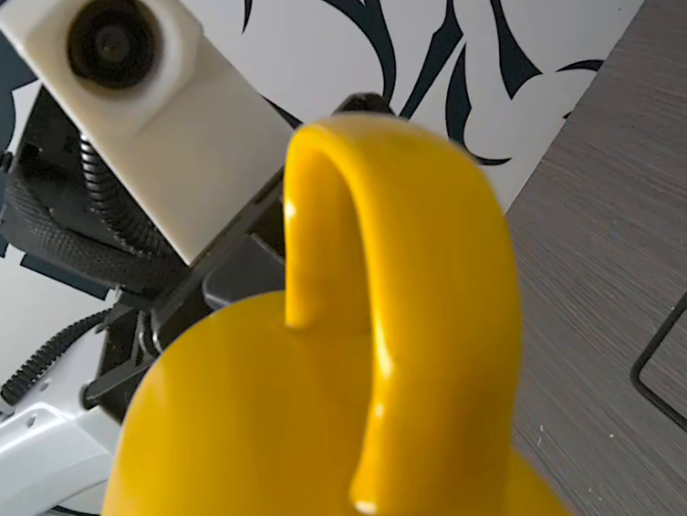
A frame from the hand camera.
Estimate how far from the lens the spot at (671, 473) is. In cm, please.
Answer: It's roughly 39.4 centimetres from the lens.
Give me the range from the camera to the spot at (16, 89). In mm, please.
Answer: The camera is 557 millimetres from the spot at (16, 89).
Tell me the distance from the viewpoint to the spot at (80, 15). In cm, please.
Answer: 13.7 centimetres.
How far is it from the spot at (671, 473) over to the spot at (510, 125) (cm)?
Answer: Best guess: 38.7 centimetres.
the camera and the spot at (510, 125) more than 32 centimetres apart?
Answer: yes
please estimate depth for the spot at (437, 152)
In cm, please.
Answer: That's 7.1 centimetres.
